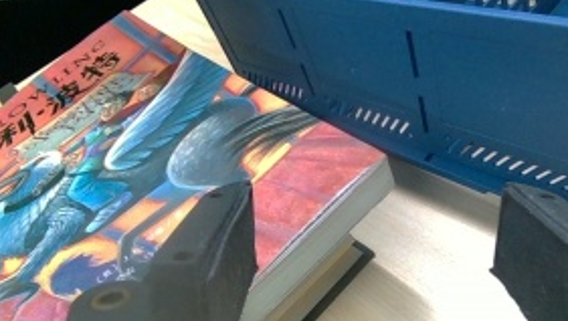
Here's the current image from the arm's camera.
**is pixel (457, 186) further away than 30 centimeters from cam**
No

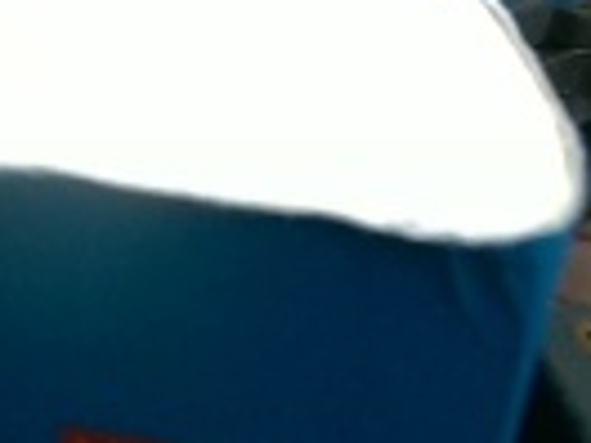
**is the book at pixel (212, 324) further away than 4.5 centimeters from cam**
Yes

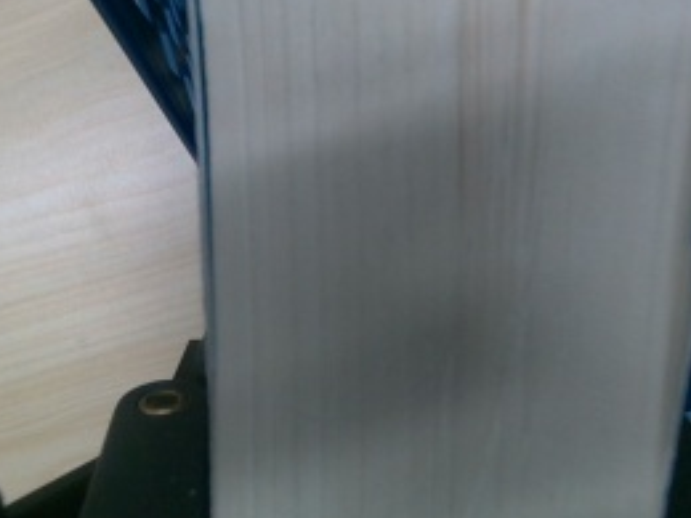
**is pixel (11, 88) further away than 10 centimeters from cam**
Yes

